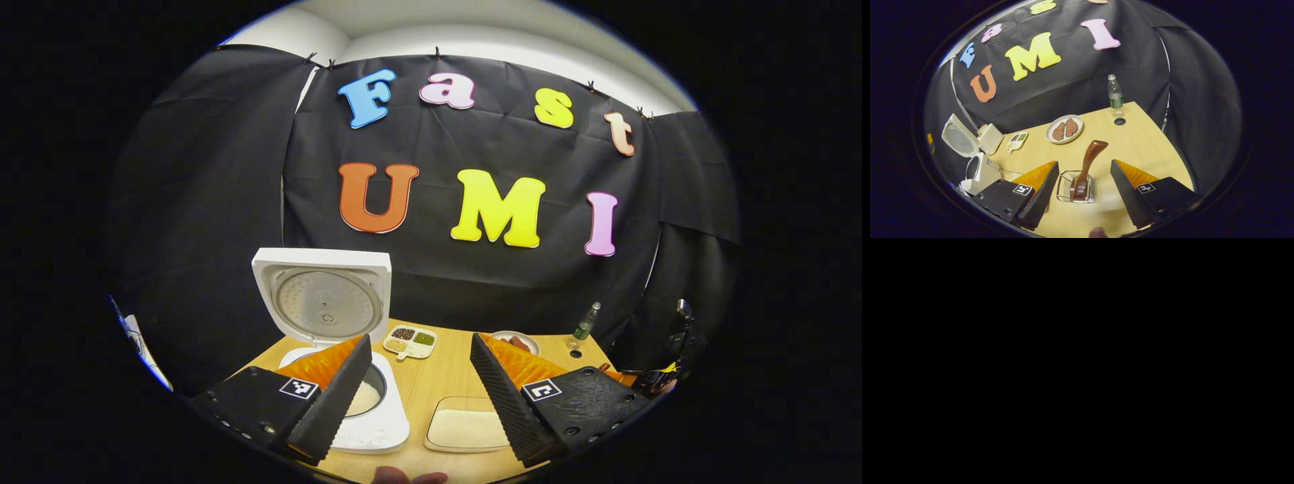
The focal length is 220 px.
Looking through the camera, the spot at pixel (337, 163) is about 28 inches away.
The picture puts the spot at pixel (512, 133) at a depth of 26 inches.
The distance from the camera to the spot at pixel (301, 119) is 26 inches.
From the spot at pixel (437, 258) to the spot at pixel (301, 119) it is 36 inches.
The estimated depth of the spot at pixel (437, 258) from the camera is 30 inches.
